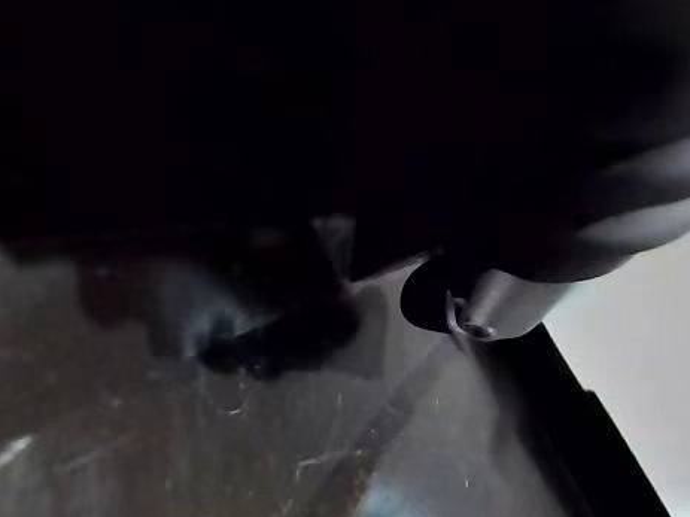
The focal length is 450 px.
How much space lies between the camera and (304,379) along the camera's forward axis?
0.319ft

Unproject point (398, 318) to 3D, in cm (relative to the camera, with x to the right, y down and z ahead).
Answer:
(1.6, 1.9, 13.9)

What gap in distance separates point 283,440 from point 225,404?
1.4 centimetres

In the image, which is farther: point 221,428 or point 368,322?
point 368,322

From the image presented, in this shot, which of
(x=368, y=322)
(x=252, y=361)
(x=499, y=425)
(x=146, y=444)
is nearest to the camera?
(x=146, y=444)

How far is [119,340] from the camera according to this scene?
7.5 cm

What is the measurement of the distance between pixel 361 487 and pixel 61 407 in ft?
0.206

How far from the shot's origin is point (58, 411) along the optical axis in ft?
0.199

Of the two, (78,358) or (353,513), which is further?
(353,513)

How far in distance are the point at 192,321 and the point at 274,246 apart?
29 mm

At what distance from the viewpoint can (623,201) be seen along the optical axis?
0.072 metres

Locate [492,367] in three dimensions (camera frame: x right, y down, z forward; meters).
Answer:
(0.064, 0.048, 0.197)

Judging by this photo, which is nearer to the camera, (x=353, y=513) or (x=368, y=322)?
(x=353, y=513)

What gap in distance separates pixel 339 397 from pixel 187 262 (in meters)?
0.045

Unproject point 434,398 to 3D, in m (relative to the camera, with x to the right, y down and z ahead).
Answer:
(0.027, 0.043, 0.138)

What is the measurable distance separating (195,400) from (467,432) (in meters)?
0.106

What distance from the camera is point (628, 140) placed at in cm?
6.7

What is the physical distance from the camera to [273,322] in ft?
0.327

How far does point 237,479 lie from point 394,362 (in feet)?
0.205

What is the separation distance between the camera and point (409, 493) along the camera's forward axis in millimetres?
110

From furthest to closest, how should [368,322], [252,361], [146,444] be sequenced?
[368,322] → [252,361] → [146,444]

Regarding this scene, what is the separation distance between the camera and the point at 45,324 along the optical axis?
0.227ft

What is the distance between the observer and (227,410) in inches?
3.22
